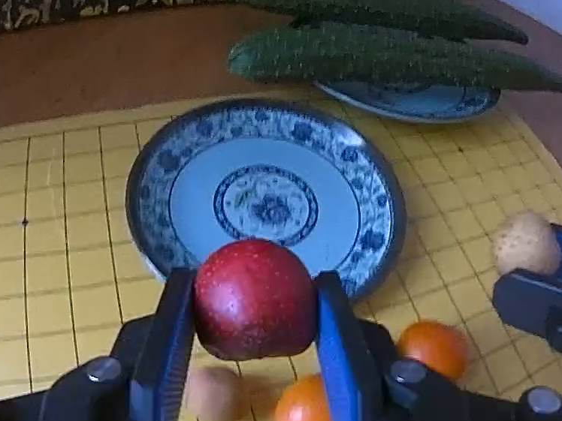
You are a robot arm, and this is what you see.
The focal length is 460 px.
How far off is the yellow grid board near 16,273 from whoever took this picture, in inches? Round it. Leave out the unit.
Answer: 8
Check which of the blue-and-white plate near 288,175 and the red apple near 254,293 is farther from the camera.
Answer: blue-and-white plate
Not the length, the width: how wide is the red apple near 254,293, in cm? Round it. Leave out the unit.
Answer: 3
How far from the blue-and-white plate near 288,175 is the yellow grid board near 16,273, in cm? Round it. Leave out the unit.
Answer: 16
